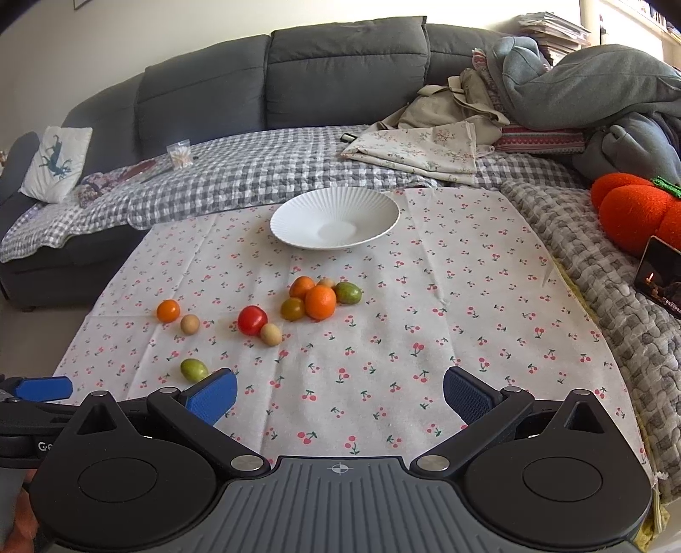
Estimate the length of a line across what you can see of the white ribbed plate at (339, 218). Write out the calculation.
Actual size: about 21.2 cm
Edge pixels: (270, 223), (398, 213)
Size in pixels = sqrt((398 - 270)^2 + (223 - 213)^2) = 128 px
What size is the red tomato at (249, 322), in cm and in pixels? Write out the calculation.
Actual size: about 3.7 cm
Edge pixels: (242, 332), (260, 308)
Size in pixels = sqrt((260 - 242)^2 + (332 - 308)^2) = 30 px
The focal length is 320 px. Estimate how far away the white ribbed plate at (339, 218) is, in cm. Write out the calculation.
Depth = focal length * actual size / size in pixels = 320 * 21.2 / 128 = 53.0 cm
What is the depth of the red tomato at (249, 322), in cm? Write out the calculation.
Depth = focal length * actual size / size in pixels = 320 * 3.7 / 30 = 39.5 cm
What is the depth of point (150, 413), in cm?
7.7
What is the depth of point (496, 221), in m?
0.501
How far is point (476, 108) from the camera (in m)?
0.659
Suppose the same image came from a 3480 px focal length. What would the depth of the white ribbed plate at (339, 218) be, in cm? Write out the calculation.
Depth = focal length * actual size / size in pixels = 3480 * 21.2 / 128 = 576.4 cm
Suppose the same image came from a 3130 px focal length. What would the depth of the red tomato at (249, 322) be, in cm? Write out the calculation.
Depth = focal length * actual size / size in pixels = 3130 * 3.7 / 30 = 386.0 cm
